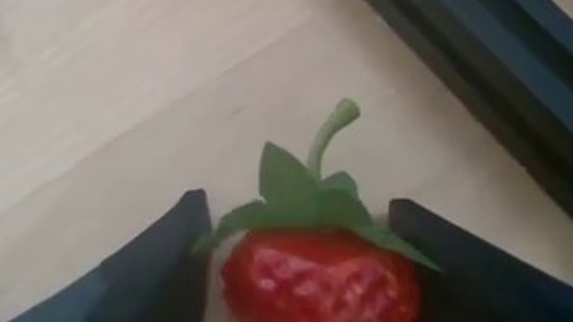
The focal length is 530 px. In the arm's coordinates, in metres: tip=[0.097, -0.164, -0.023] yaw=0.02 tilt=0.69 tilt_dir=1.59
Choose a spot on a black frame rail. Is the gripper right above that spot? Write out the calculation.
Black frame rail: pixel (503, 48)
Going straight down, the gripper lands at: (311, 221)
Error right in the picture ≈ 0.042 m
Error up in the picture ≈ 0.036 m
Picture right, in the arm's axes = (cos(yaw), sin(yaw)) = (cos(0.02), sin(0.02)) = (1.000, 0.020)
Picture up, in the arm's axes = (-sin(yaw), cos(yaw)) = (-0.020, 1.000)
Move = error right × picture right + error up × picture up = 0.042 × (1.000, 0.020) + 0.036 × (-0.020, 1.000) = (0.041, 0.037) m
New position = tip + move = (0.097, -0.164) + (0.041, 0.037) = (0.138, -0.127) m
Distance to move = √(0.041² + 0.037²) = 0.055 m
Lined up (within 0.02 m)? 0.055 ≥ 0.02, so no
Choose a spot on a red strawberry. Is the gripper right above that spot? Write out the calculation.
Red strawberry: pixel (319, 301)
Going straight down, the gripper lands at: (311, 221)
Error right in the picture ≈ -0.001 m
Error up in the picture ≈ -0.016 m
Picture right, in the arm's axes = (cos(yaw), sin(yaw)) = (cos(0.02), sin(0.02)) = (1.000, 0.020)
Picture up, in the arm's axes = (-sin(yaw), cos(yaw)) = (-0.020, 1.000)
Move = error right × picture right + error up × picture up = -0.001 × (1.000, 0.020) + (-0.016) × (-0.020, 1.000) = (-0.001, -0.016) m
New position = tip + move = (0.097, -0.164) + (-0.001, -0.016) = (0.096, -0.180) m
Distance to move = √((-0.001)² + (-0.016)²) = 0.016 m
Lined up (within 0.02 m)? 0.016 < 0.02, so yes
